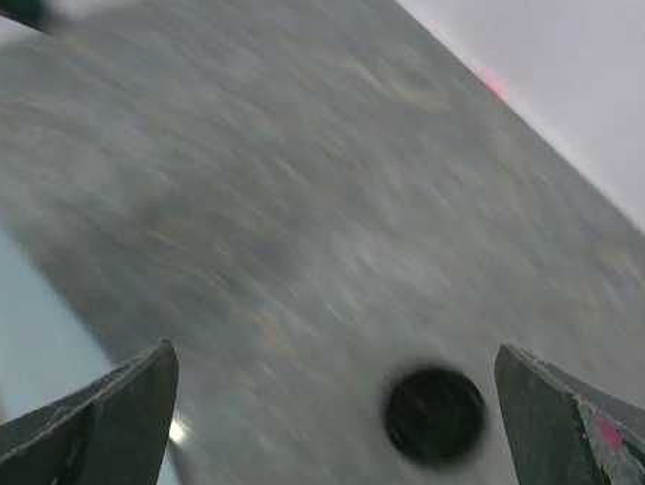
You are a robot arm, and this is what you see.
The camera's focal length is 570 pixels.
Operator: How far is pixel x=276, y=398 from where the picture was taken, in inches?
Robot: 19.2 in
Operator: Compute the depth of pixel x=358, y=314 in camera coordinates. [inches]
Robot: 20.9 in
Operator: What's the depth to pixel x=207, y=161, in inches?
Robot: 23.7 in
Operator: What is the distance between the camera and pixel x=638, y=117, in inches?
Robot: 22.4 in
